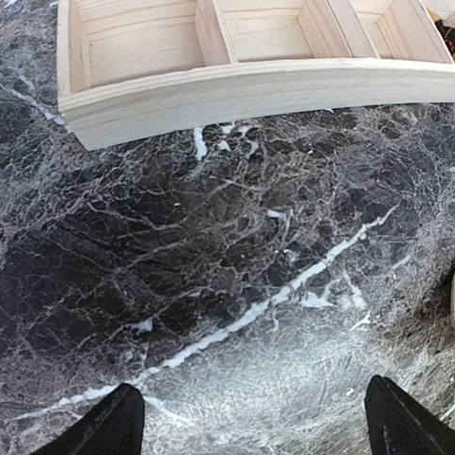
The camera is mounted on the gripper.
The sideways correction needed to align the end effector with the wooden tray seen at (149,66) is 64 mm to the left.
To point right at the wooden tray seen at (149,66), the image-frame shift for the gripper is up.
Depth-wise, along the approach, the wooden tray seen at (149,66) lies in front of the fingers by 140 mm.
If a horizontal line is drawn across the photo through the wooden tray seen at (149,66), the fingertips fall below it.
